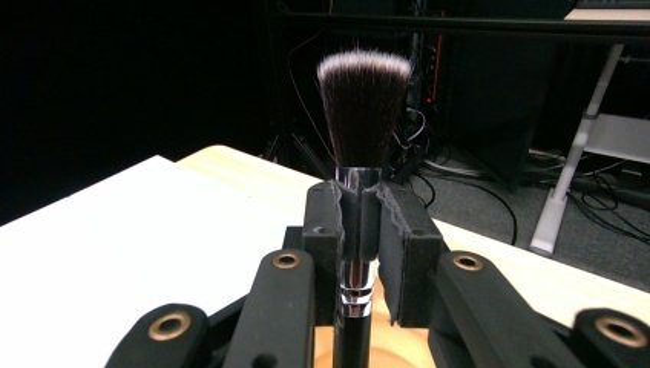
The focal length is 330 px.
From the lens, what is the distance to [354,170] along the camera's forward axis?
89 millimetres

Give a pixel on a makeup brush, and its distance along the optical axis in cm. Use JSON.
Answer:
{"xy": [364, 115], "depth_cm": 8.5}

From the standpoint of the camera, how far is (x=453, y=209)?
4.699 ft

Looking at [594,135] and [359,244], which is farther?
[594,135]

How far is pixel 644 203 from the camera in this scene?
1.312 metres

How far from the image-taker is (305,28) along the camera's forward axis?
1147 mm

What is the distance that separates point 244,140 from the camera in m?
1.237

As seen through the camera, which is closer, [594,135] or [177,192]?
[177,192]

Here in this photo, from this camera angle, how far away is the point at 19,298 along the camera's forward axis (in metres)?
0.285

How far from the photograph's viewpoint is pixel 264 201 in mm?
378

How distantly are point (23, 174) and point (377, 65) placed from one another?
971 millimetres

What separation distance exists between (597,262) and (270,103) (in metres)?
1.277

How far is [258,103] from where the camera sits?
48.79 inches

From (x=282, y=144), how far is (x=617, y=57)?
44.88 inches

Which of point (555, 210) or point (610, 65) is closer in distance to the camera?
point (610, 65)

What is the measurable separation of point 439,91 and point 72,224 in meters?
1.521

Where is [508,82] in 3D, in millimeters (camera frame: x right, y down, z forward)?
(655, -364, 1183)

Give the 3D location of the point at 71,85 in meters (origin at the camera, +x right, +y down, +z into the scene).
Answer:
(-0.596, -0.232, 0.777)
